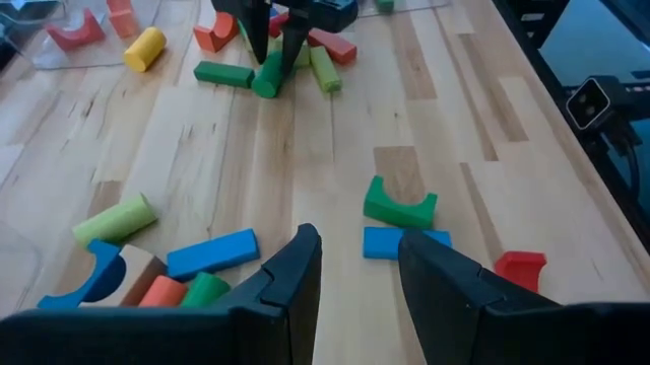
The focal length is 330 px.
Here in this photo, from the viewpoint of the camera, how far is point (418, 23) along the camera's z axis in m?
0.500

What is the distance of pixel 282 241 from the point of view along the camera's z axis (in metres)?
0.304

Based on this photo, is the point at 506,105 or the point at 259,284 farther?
the point at 506,105

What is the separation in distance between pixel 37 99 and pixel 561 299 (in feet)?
2.024

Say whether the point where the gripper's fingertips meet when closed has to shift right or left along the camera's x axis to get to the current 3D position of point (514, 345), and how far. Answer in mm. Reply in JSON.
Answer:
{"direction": "right", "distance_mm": 18}

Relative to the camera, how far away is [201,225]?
1.029ft

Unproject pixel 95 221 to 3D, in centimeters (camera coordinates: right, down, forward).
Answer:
(-20.4, 3.2, 28.6)

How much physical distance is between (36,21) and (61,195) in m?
0.271

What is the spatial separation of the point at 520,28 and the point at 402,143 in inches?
12.02

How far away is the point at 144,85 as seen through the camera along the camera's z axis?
427 millimetres

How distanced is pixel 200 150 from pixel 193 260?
0.136m

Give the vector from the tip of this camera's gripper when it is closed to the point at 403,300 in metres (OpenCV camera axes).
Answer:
(0.053, 0.077, 0.163)

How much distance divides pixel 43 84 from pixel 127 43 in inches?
4.81

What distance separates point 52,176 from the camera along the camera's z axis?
1.138 feet

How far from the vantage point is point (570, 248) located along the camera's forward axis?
0.972 feet

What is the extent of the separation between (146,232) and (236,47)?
11.67 inches

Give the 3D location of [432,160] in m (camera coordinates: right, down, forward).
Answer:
(0.112, -0.027, 0.354)

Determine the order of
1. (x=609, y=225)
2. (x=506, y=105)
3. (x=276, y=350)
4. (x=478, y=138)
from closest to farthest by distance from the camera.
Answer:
(x=276, y=350), (x=609, y=225), (x=478, y=138), (x=506, y=105)

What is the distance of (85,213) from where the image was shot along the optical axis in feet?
1.057

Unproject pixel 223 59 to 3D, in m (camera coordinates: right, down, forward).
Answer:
(-0.145, -0.176, 0.457)

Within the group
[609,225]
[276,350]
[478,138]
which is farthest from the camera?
[478,138]

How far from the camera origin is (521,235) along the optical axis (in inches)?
11.99

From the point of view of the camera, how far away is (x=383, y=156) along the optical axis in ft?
1.174

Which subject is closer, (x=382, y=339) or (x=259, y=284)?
(x=259, y=284)

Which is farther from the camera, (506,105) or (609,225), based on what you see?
(506,105)

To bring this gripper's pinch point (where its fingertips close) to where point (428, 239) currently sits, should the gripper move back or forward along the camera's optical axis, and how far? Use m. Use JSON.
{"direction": "back", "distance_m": 0.018}

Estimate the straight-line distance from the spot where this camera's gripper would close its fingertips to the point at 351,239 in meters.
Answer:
0.197
